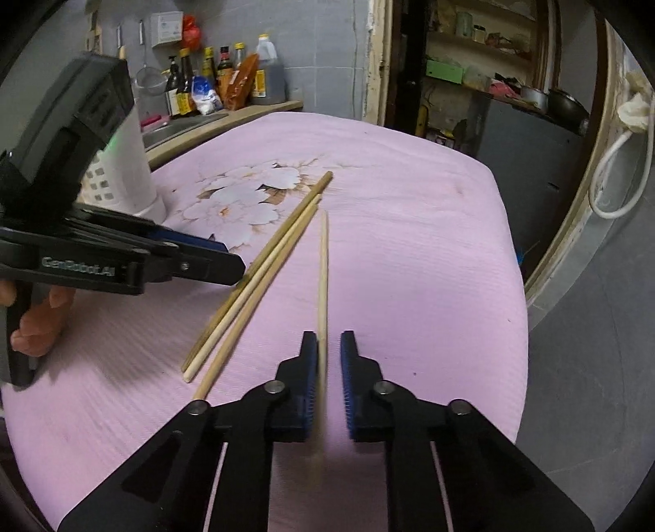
Depth comparison of pixel 241,304 and pixel 301,83: the farther is pixel 301,83.
Along the camera's viewing axis, pixel 376,59 is 496 mm out.
The picture puts pixel 263,393 at a depth of 76 mm.
The depth offset of pixel 201,364 relative to pixel 188,424 is 59 mm.
Pixel 376,59 and pixel 241,304 sit about 726 mm from each other.
